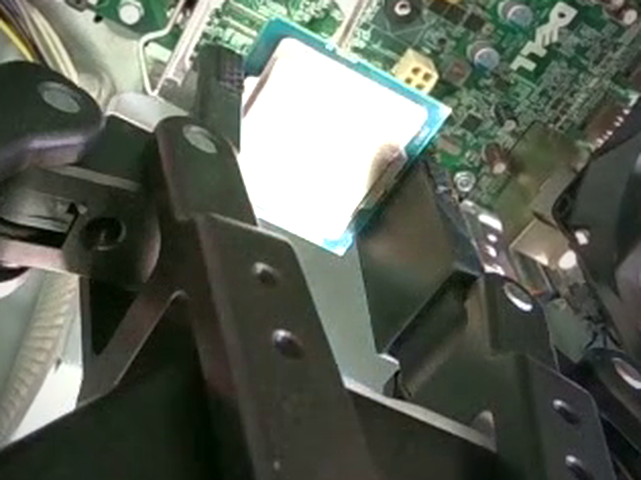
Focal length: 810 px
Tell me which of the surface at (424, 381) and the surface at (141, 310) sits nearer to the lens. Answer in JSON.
{"answer": "surface at (141, 310)"}
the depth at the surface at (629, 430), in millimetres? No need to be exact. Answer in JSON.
{"answer_mm": 114}
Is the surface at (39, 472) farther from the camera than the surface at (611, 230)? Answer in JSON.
{"answer": false}
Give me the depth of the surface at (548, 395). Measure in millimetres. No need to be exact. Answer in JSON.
{"answer_mm": 99}
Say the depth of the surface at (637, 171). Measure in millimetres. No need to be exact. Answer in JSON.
{"answer_mm": 230}
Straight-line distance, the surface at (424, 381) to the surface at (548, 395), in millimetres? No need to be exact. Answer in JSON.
{"answer_mm": 28}
